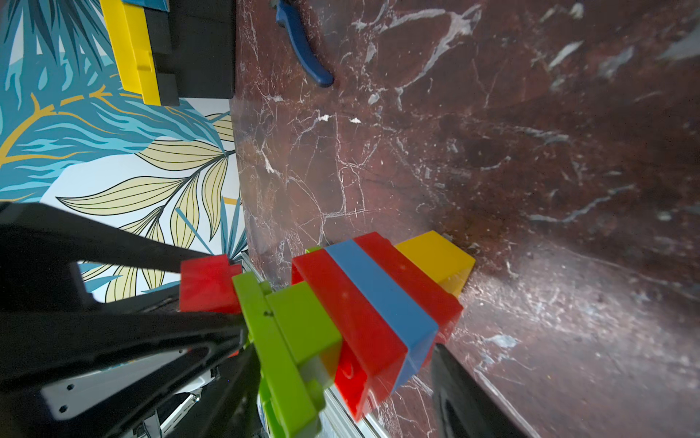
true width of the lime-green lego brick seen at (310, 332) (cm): 1.9
